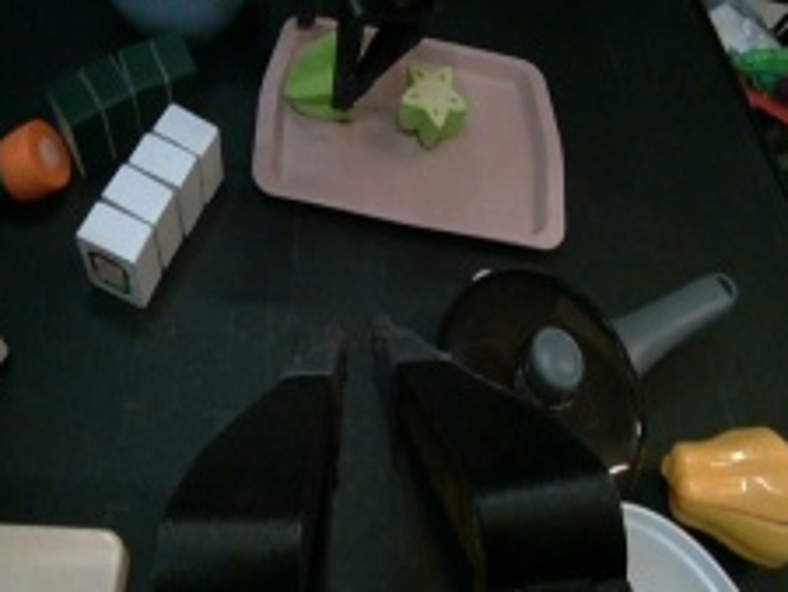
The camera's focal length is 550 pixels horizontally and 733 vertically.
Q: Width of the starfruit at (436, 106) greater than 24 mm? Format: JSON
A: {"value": true}
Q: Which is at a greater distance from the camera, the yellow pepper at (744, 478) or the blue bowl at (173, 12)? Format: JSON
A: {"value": "blue bowl"}
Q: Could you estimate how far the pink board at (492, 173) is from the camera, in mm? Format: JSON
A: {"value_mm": 382}
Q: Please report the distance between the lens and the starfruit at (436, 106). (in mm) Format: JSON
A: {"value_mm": 363}
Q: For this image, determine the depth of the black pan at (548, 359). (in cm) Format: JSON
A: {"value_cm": 25.3}
